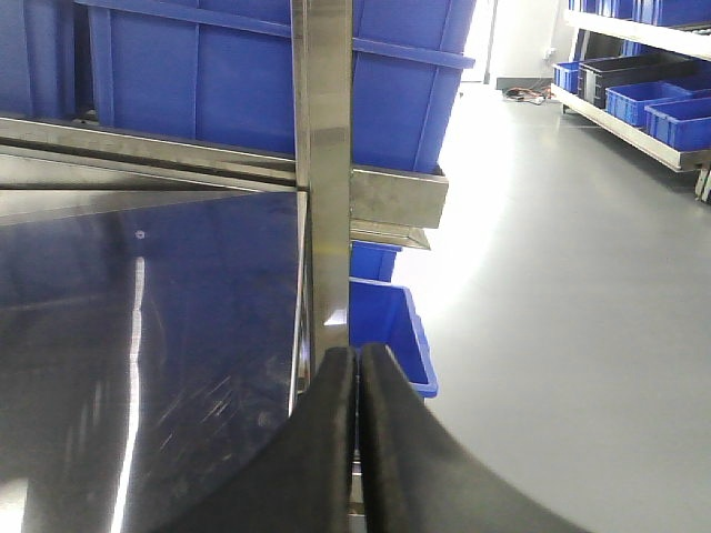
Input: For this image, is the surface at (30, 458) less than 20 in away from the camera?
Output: Yes.
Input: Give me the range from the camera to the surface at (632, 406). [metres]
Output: Its depth is about 1.462 m.
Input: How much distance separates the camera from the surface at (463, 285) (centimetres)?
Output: The camera is 199.5 cm from the surface at (463, 285).
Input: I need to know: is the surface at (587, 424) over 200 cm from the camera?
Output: No.
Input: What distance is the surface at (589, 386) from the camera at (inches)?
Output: 60.3 in.
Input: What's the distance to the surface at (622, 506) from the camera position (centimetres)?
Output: Roughly 118.1 cm.
